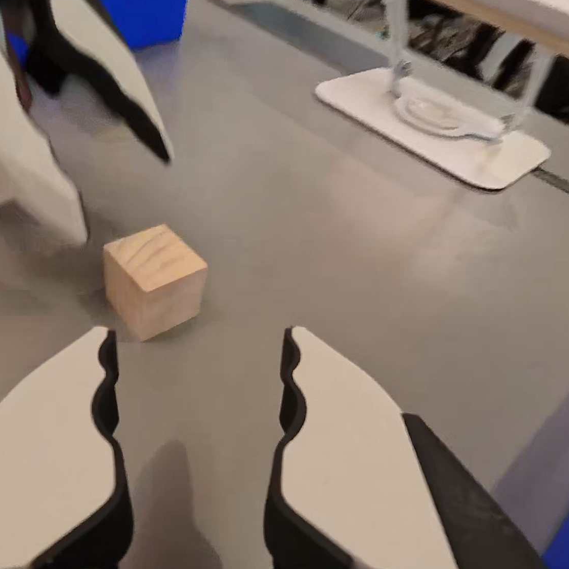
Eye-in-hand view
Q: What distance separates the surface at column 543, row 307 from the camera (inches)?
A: around 13.4 inches
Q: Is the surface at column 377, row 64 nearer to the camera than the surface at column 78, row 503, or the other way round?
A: the surface at column 78, row 503
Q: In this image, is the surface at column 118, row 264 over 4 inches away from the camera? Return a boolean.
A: true
